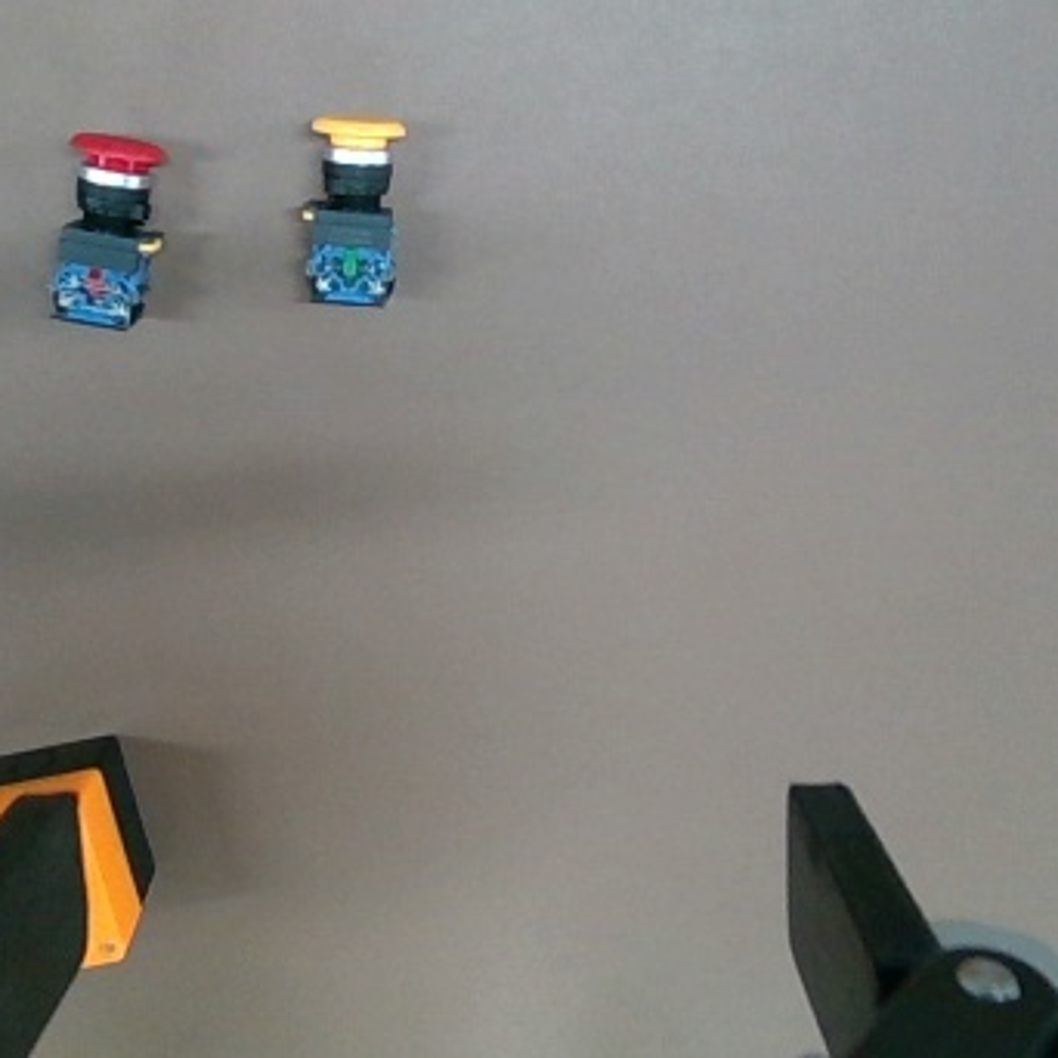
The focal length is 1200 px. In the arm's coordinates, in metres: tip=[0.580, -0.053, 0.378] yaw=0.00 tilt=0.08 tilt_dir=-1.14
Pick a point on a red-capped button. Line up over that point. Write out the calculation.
Red-capped button: pixel (119, 153)
Spot straight below the gripper: (452, 344)
Error right in the image ≈ -0.133 m
Error up in the image ≈ 0.087 m
Image right, in the arm's axes = (cos(yaw), sin(yaw)) = (cos(0.00), sin(0.00)) = (1.000, 0.000)
Image up, in the arm's axes = (-sin(yaw), cos(yaw)) = (0.000, 1.000)
Move = error right * image right + error up * image up = -0.133 * (1.000, 0.000) + 0.087 * (0.000, 1.000) = (-0.133, 0.087) m
Goal = tip + move = (0.580, -0.053) + (-0.133, 0.087) = (0.447, 0.034) m
Length of the move = sqrt((-0.133)^2 + 0.087^2) = 0.159 m
Lined up before the move (within 0.02 m)? 0.159 >= 0.02, so no
